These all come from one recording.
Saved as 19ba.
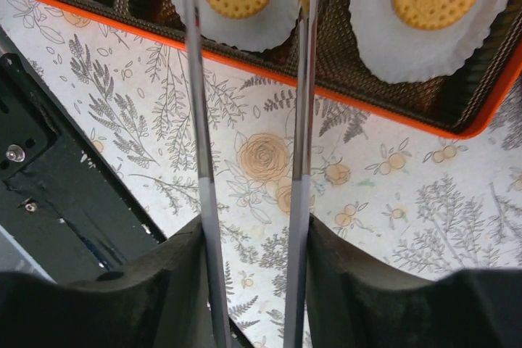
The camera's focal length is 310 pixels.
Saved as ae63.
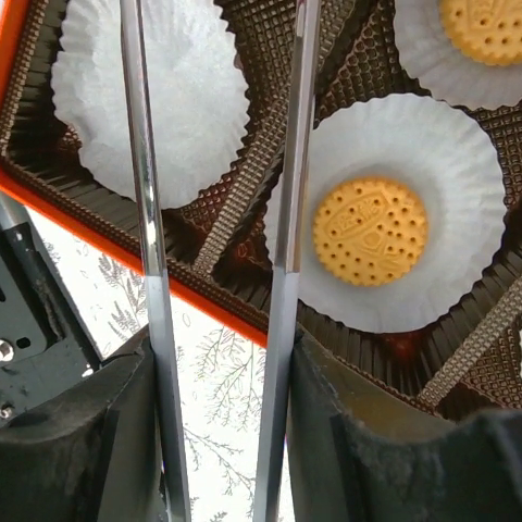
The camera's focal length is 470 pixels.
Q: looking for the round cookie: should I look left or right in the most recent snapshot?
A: Right.
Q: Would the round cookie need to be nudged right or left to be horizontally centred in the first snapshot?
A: Left.
